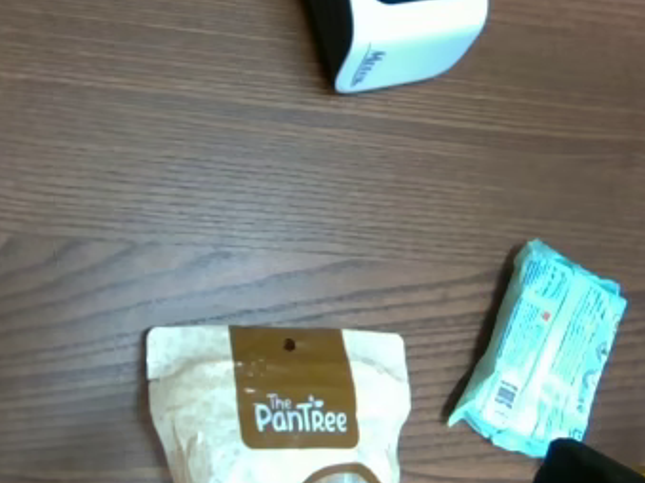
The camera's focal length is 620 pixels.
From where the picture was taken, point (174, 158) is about 13.8 inches away.
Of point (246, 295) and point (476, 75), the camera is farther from point (476, 75).
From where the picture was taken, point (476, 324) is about 15.8 inches away.
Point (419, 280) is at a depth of 15.5 inches.
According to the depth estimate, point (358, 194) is 15.3 inches from the camera.
